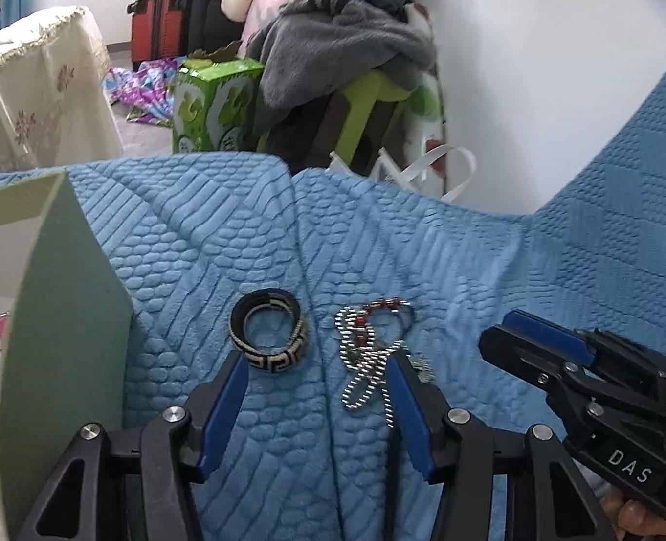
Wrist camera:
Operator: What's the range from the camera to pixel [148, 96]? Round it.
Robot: 81cm
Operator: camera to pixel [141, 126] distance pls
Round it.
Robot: 81cm
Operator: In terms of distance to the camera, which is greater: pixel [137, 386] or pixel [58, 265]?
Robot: pixel [137, 386]
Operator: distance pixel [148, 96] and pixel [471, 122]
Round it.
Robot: 105cm
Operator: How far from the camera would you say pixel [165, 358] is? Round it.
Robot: 15cm
